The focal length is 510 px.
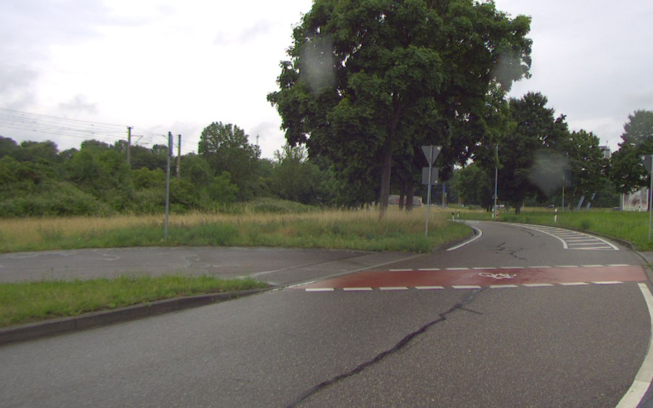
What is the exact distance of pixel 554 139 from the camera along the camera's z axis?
5939 centimetres

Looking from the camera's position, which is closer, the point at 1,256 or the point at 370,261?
the point at 1,256

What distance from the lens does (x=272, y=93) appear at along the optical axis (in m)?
21.9

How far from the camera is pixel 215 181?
68.9m

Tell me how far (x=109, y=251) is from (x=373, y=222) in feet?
36.9

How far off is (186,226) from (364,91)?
7357 mm

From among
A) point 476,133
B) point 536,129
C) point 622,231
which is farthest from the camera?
point 536,129

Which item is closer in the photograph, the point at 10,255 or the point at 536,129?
the point at 10,255

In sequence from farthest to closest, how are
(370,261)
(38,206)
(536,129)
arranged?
(536,129), (38,206), (370,261)

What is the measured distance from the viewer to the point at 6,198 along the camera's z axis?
44.2 m

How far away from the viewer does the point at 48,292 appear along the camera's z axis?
746 cm

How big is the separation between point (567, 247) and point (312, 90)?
1063 cm

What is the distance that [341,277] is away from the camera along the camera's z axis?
1050 cm

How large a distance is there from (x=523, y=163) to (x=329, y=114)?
48.0 metres

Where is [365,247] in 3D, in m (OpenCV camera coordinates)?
(1.22, 1.29, 15.75)

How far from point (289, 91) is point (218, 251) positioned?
896 cm

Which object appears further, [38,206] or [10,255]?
[38,206]

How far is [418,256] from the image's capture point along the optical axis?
14.6 metres

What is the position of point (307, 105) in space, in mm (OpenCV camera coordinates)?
(-676, -3460, 18750)

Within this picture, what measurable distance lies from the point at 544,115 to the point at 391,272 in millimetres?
55895

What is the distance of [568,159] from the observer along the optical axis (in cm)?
5699

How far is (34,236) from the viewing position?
1460 centimetres

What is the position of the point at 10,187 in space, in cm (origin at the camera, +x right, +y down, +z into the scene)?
(-2693, -140, 4552)
